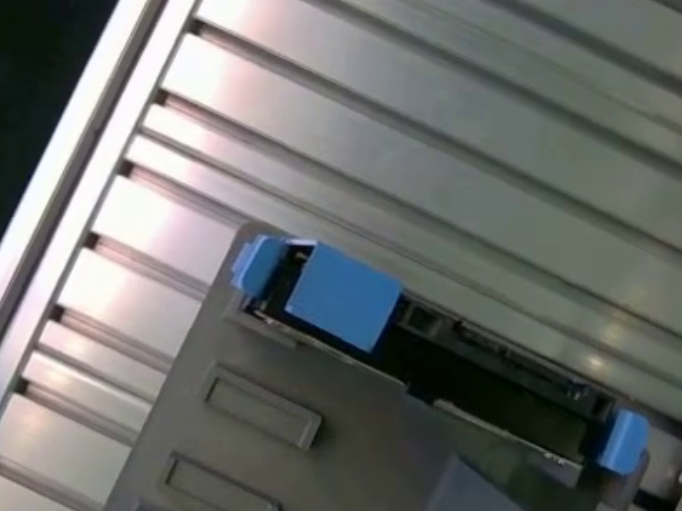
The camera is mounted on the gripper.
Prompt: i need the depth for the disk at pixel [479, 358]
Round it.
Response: 19 centimetres.

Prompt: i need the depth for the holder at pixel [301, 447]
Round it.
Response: 32 centimetres.

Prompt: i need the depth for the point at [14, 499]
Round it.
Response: 32 centimetres.

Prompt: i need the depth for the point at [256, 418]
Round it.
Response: 32 centimetres.

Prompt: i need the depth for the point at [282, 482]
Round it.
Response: 32 centimetres.

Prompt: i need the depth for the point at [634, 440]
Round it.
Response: 18 centimetres.

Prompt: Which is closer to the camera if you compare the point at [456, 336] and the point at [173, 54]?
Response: The point at [456, 336].

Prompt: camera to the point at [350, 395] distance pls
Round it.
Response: 33 centimetres.

